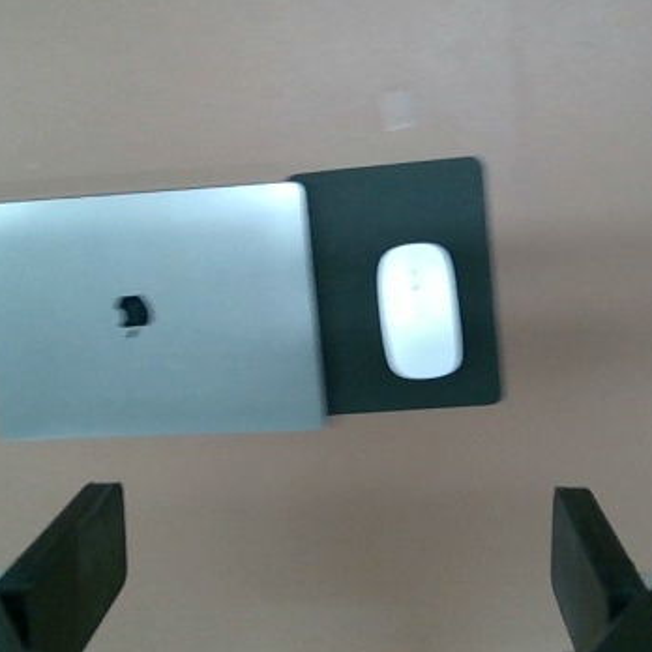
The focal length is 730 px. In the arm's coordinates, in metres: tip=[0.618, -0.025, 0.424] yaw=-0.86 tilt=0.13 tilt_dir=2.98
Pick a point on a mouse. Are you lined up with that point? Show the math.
Mouse: at (414, 272)
Going straight down, the gripper lands at: (425, 216)
Error right in the picture ≈ -0.009 m
Error up in the picture ≈ -0.046 m
Picture right, in the arm's axes = (cos(yaw), sin(yaw)) = (cos(-0.86), sin(-0.86)) = (0.652, -0.758)
Picture up, in the arm's axes = (-sin(yaw), cos(yaw)) = (0.758, 0.652)
Move = error right * picture right + error up * picture up = -0.009 * (0.652, -0.758) + (-0.046) * (0.758, 0.652) = (-0.041, -0.023) m
Goal = tip + move = (0.618, -0.025) + (-0.041, -0.023) = (0.577, -0.048) m
Distance to move = sqrt((-0.041)^2 + (-0.023)^2) = 0.047 m
Lined up (within 0.02 m)? 0.047 >= 0.02, so no
